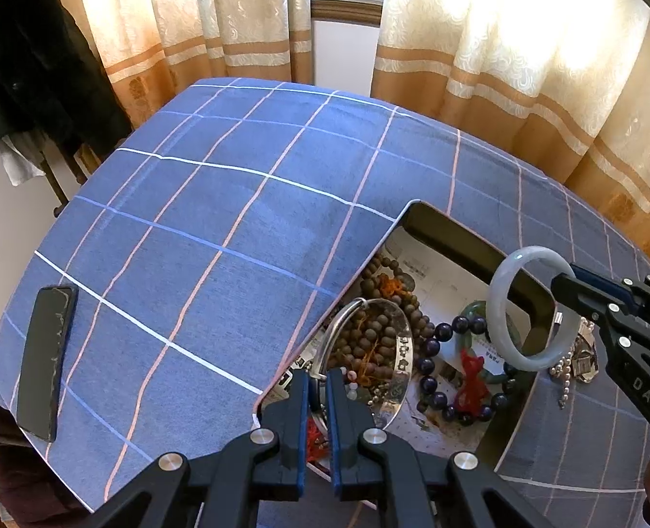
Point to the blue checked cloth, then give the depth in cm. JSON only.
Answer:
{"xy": [215, 239], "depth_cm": 25.2}

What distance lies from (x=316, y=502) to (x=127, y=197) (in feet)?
1.16

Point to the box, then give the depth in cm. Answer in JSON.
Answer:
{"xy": [466, 239], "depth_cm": 22.0}

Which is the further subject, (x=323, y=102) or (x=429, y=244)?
(x=323, y=102)

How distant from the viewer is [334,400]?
9.1cm

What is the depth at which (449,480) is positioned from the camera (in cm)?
5.6

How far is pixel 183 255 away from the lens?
244 mm

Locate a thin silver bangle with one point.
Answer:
[362, 350]

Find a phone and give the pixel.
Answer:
[46, 360]

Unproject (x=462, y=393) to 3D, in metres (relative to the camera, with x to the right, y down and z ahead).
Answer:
(0.099, 0.088, 0.179)

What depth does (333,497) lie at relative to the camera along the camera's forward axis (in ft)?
0.50

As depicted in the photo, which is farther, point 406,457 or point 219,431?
point 219,431

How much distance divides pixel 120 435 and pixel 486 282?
334mm

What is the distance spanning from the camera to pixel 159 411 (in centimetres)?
17.6

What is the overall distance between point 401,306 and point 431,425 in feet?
0.30

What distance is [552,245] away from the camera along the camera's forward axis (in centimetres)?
27.1

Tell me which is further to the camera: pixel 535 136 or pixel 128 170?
pixel 535 136

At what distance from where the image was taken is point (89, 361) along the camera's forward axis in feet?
0.62

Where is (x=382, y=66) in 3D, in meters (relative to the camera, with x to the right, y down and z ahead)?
(0.132, -0.454, 0.559)

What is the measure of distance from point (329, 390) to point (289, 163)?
0.843ft

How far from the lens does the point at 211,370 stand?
19.5cm
